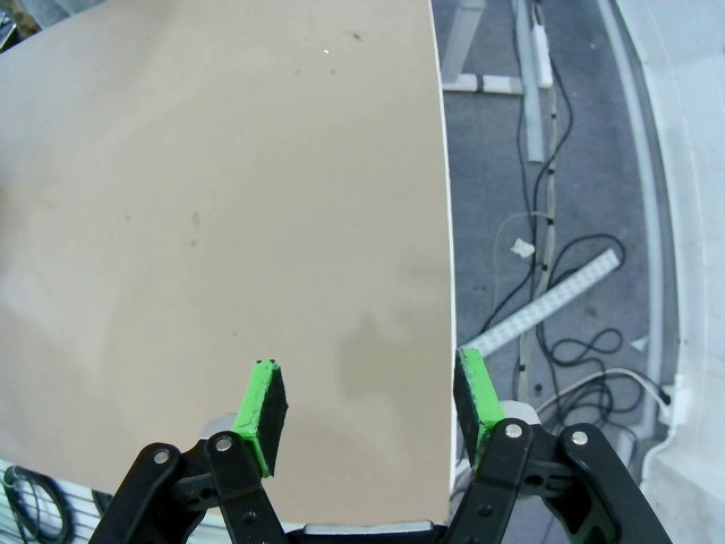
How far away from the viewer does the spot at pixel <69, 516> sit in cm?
40.8 centimeters
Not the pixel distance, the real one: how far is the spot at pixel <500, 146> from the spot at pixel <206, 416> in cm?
116.5 centimeters
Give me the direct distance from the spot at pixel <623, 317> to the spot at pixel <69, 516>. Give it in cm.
151.2 centimeters
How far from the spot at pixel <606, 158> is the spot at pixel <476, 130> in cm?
47.4 centimeters
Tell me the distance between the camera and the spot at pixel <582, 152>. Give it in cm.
118.6 centimeters
